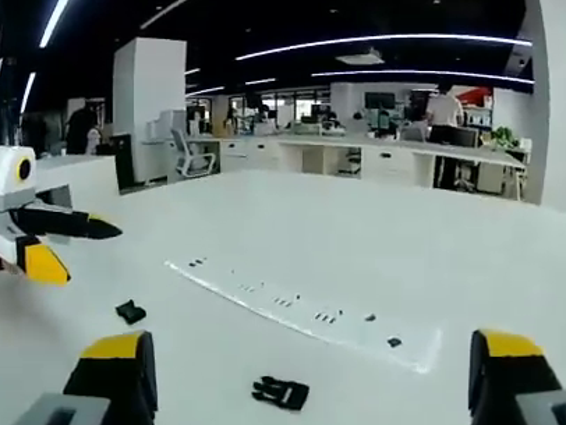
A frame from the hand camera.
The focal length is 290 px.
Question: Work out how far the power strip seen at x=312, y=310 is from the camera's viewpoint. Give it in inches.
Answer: 9.4 in.

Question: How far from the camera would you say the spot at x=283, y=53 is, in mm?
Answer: 4462 mm.

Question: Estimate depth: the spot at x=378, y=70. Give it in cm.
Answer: 429.8 cm.

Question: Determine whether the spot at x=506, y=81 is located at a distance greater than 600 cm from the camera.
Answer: No.

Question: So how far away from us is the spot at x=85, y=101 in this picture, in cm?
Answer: 446.3 cm.

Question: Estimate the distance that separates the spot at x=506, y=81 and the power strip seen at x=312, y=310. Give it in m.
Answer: 5.692 m.

